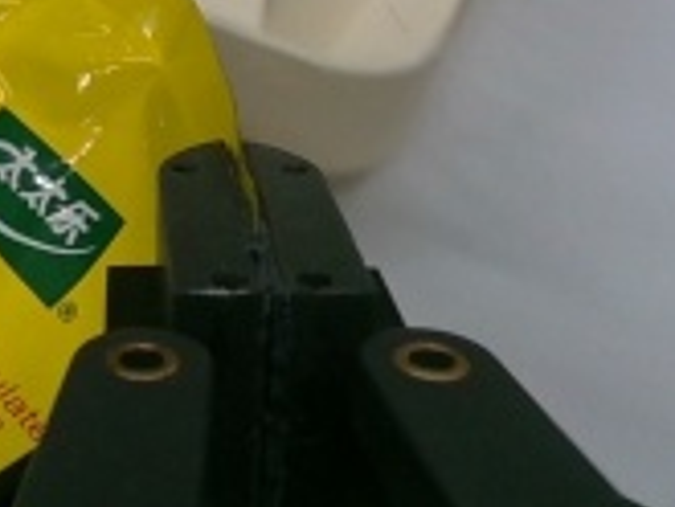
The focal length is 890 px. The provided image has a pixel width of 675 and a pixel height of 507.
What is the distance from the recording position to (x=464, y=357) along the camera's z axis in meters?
0.076

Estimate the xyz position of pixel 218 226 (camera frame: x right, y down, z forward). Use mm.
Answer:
(-12, -3, 91)

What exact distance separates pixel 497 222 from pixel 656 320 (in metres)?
0.040

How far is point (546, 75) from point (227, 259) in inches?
7.56

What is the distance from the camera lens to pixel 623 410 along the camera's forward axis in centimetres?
20.9

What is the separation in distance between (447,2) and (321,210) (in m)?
0.185

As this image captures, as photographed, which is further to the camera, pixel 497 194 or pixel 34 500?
pixel 497 194

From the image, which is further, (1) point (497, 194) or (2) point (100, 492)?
(1) point (497, 194)

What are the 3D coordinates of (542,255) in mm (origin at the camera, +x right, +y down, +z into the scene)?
(47, 0, 227)

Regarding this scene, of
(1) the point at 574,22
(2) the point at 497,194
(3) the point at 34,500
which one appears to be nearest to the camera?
(3) the point at 34,500

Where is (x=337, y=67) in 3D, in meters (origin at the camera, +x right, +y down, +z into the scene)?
(0.000, -0.038, 0.183)

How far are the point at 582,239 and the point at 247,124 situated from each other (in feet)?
0.280

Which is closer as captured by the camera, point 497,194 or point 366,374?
point 366,374

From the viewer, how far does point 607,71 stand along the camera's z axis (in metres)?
0.261

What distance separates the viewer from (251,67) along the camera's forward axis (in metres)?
0.191

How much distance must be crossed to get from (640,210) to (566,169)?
1.9cm

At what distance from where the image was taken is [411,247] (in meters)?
0.223

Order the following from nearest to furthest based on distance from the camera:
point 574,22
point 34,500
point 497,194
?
point 34,500 → point 497,194 → point 574,22

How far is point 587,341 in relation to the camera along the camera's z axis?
0.711ft

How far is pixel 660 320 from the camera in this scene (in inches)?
8.75

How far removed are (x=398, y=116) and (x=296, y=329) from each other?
0.132 meters

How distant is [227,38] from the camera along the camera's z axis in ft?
0.610

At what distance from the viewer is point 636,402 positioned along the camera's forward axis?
0.691 feet
